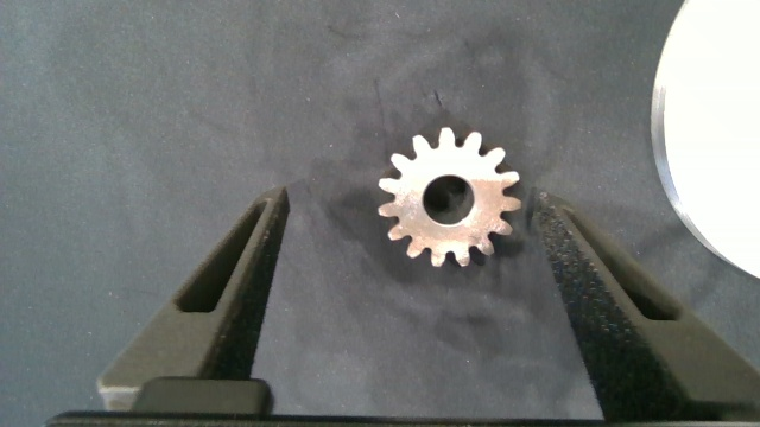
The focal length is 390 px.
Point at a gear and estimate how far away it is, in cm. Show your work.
Pixel: (455, 191)
Opposite edges: (446, 128), (451, 251)
Size in pixels = sqrt((451 - 446)^2 + (251 - 128)^2) = 123 px
Physical size ≈ 3.7 cm
Depth = focal length * physical size / size in pixels = 390 * 3.7 / 123 = 11.7 cm
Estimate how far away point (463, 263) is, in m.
0.119
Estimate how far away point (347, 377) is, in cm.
16.0
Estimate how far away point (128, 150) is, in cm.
14.3
